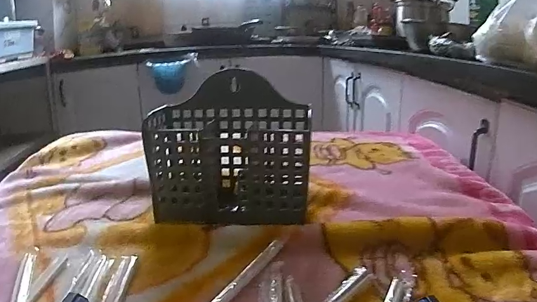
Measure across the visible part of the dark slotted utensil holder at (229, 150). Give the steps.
Real span ≈ 17.4 cm
Edge pixels: (144, 144), (309, 148)
Span in the image = √((309 - 144)² + (148 - 144)²) = 165 px
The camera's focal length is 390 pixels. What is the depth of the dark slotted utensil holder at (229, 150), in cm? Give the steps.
Distance = focal length × real span / span in the image = 390 × 17.4 / 165 = 41.1 cm
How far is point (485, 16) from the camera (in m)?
1.024
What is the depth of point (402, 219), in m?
0.385
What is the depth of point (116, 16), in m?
1.920
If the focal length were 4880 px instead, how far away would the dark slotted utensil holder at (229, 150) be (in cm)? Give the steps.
Distance = focal length × real span / span in the image = 4880 × 17.4 / 165 = 514.6 cm
